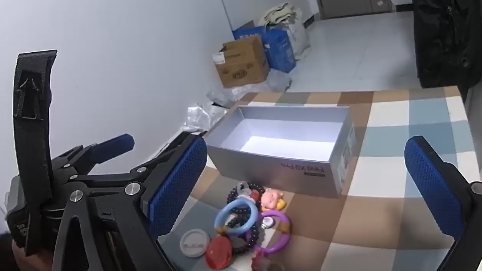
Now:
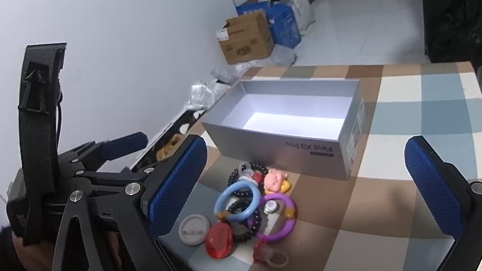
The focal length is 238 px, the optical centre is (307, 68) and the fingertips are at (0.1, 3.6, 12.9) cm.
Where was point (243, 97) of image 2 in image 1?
[240, 121]
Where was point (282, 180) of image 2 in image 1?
[278, 198]
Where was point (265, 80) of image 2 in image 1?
[261, 106]
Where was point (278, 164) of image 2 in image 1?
[274, 184]
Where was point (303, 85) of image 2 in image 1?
[297, 111]
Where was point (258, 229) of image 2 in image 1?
[255, 242]
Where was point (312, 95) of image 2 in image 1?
[305, 120]
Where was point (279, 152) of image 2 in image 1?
[275, 173]
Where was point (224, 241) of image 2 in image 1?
[224, 253]
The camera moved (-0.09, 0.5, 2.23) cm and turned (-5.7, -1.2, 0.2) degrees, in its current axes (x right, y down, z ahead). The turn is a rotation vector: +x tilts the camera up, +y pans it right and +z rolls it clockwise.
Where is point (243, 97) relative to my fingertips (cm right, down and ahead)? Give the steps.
Match in image 1: (240, 121)
Lens distortion: small
Without the rotation = (240, 121) rotated by (5.7, 1.2, -0.2) degrees = (247, 97)
Parallax in x = 247 − 243 = 4 px, too small to triangulate
Estimated depth ≈ 33.5 cm
Right of the camera ≈ -9.3 cm
Down from the camera ≈ 4.2 cm
From the fingertips = (right, down, depth) − fingertips = (-9.3, 4.2, 33.5) − (0.1, 3.6, 12.9) = (-9.4, 0.6, 20.6) cm
Would closing now pinch that exact spot? no
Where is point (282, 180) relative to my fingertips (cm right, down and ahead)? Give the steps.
Match in image 1: (278, 198)
Lens distortion: too large to triangulate
Estimated depth ≈ 22.0 cm
Right of the camera ≈ -2.5 cm
Down from the camera ≈ 11.3 cm
From the fingertips = (right, down, depth) − fingertips = (-2.5, 11.3, 22.0) − (0.1, 3.6, 12.9) = (-2.6, 7.7, 9.1) cm
Would closing now pinch that exact spot? no
